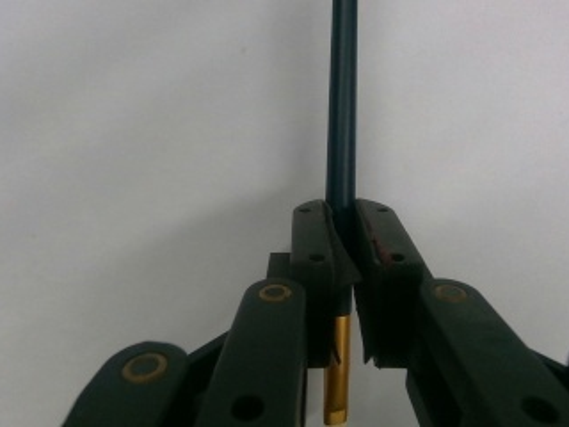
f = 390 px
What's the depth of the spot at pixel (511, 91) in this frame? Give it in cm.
11.8 cm or so.
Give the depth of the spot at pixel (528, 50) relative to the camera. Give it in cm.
It's about 11.7 cm away.
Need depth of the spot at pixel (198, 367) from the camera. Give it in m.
I'd say 0.063 m.
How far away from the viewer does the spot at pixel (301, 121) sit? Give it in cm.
About 11.8 cm.
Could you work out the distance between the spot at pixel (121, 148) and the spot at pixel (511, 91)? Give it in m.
Around 0.122 m, point to point.
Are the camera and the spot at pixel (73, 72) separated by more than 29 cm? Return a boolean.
False
